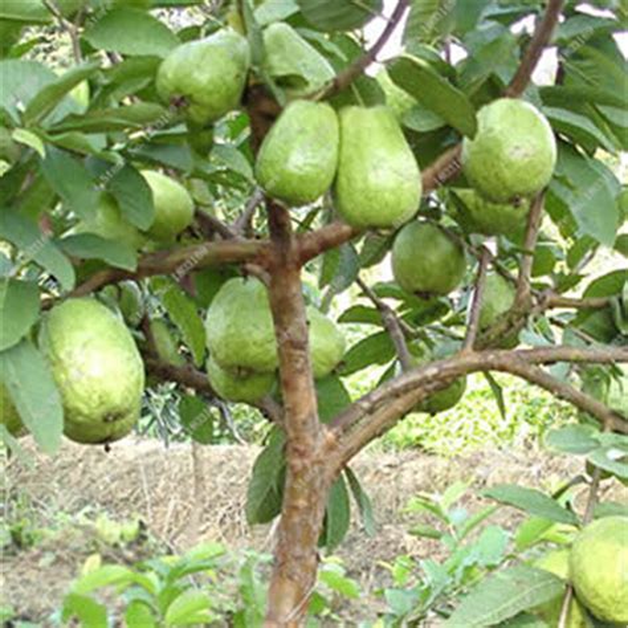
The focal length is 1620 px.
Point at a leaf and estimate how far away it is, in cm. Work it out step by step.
Location: (266, 481)
Opposite edges: (259, 522), (277, 429)
Apparent span = √((277 − 259)² + (522 − 429)²) = 95 px
True span ≈ 8.6 cm
Depth = focal length × true span / apparent span = 1620 × 8.6 / 95 = 146.7 cm
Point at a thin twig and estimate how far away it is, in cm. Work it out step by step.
Location: (477, 301)
Opposite edges: (468, 350), (485, 247)
Apparent span = √((485 − 468)² + (350 − 247)²) = 104 px
True span ≈ 8.5 cm
Depth = focal length × true span / apparent span = 1620 × 8.5 / 104 = 132.4 cm
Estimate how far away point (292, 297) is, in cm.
124.4
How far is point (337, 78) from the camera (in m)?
1.133
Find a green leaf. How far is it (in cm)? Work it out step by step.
Location: (531, 502)
Opposite edges: (484, 490), (576, 518)
Apparent span = √((576 − 484)² + (518 − 490)²) = 96 px
True span ≈ 7.1 cm
Depth = focal length × true span / apparent span = 1620 × 7.1 / 96 = 119.8 cm
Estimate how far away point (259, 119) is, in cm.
119.0
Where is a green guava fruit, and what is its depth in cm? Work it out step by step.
Location: (93, 370)
Opposite edges: (73, 298), (113, 440)
Apparent span = √((113 − 73)² + (440 − 298)²) = 148 px
True span ≈ 10.3 cm
Depth = focal length × true span / apparent span = 1620 × 10.3 / 148 = 112.7 cm
